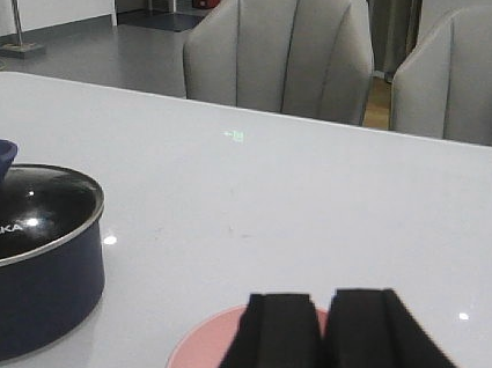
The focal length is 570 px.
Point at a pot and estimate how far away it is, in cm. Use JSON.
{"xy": [23, 267], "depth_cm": 39.2}
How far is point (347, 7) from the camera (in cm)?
140.7
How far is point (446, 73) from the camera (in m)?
1.32
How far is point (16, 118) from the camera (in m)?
0.89
